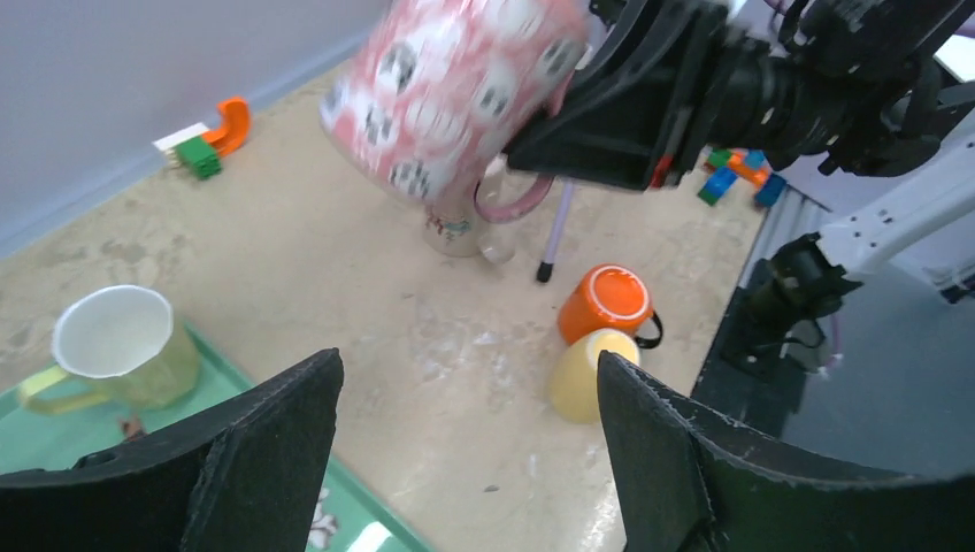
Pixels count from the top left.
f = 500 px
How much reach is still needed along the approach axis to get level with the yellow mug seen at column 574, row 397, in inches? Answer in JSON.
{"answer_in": 6.8}

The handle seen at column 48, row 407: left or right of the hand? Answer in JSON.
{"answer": "left"}

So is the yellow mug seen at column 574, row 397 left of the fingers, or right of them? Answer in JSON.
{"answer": "right"}

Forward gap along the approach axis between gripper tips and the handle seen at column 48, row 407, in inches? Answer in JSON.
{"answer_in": 4.1}

